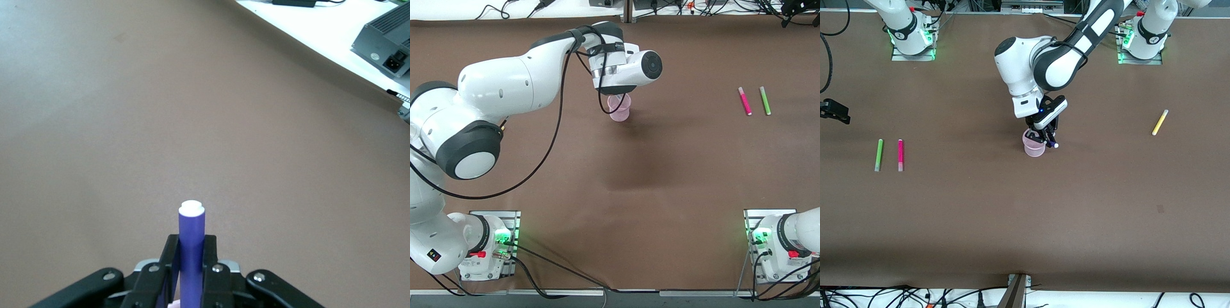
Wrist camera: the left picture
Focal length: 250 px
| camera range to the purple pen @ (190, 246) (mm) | 147 |
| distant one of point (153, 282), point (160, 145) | point (160, 145) |
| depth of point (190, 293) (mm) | 155 |
